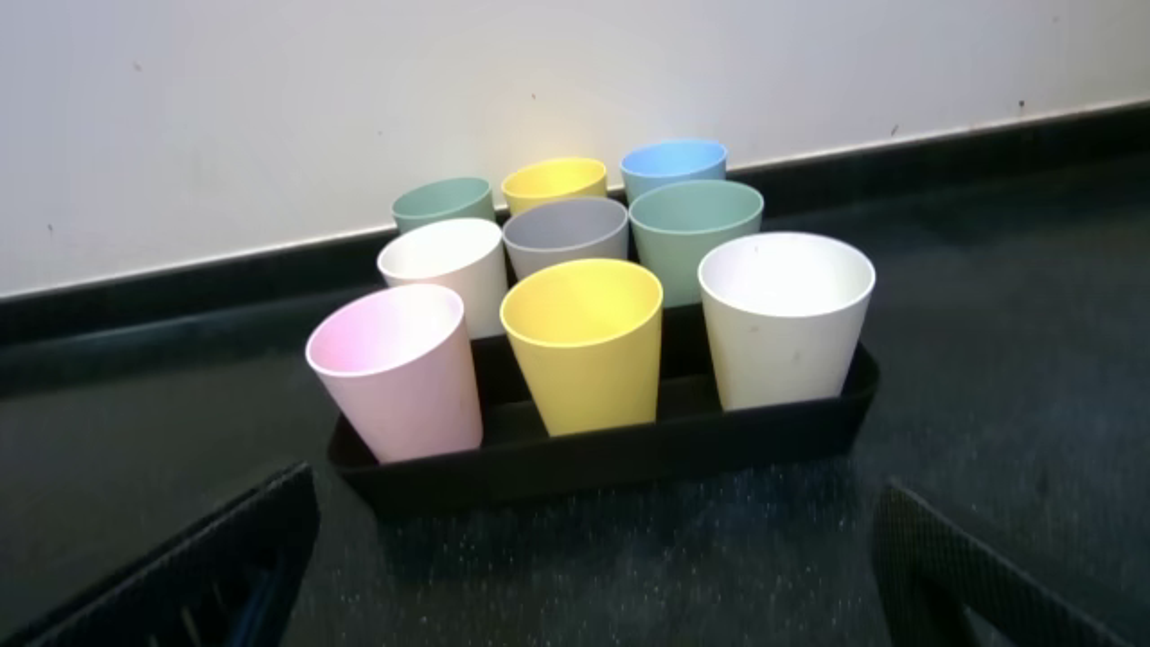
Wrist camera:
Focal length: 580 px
Is the white cup at (787, 279) too wide for the jaws at an opening of 2 inches?
yes
Which side of the image would the pink cup at (389, 347) move toward on its way to the black tray at (701, 441), the left or the right?
right
Which way sideways should the white cup at (787, 279) move so that it sits halfway across the photo horizontally?
left
In the robot's view, is the yellow cup at (581, 313) wider than 5.5 inches?
no
The yellow cup at (581, 313) doesn't move. Which way, right or left, does the pink cup at (389, 347) need to travel in the image to reach it?
right
Is the pink cup at (389, 347) narrow enough for a parallel gripper with a 5 inches stroke?
yes
To place the black tray at (701, 441) at the yellow cup at (581, 313), would a person move it down or up in the picture?
up
Should the black tray at (701, 441) go down or up in the frame in order to reach the white cup at (787, 279)?
up
